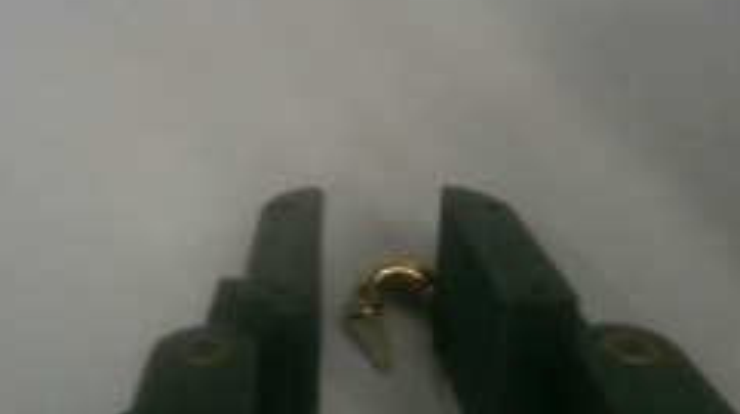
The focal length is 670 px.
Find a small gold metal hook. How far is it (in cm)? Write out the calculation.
Location: (400, 280)
Endpoints: (360, 349), (414, 263)
Span in pixels = sqrt((414 - 360)^2 + (349 - 263)^2) = 102 px
True span: about 1.7 cm
Depth = focal length * true span / span in pixels = 670 * 1.7 / 102 = 11.2 cm
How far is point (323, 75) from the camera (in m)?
0.126
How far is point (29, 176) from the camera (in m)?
0.121
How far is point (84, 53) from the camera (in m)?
0.128
